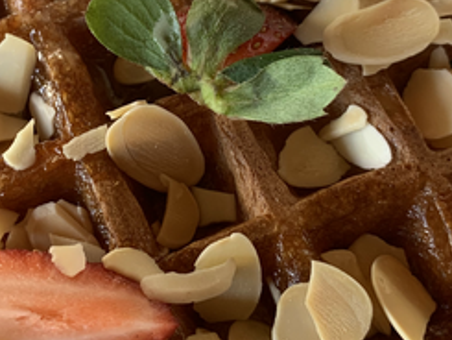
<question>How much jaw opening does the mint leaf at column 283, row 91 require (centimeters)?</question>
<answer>1 centimeter</answer>
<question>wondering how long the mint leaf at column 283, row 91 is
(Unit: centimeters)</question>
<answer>2 centimeters</answer>
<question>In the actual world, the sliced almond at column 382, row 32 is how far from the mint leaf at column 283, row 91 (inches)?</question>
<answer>1 inch</answer>
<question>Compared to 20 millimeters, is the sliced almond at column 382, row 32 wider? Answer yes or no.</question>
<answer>No</answer>
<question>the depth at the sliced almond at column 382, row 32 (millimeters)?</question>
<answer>186 millimeters</answer>
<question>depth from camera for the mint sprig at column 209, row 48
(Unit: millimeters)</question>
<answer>177 millimeters</answer>
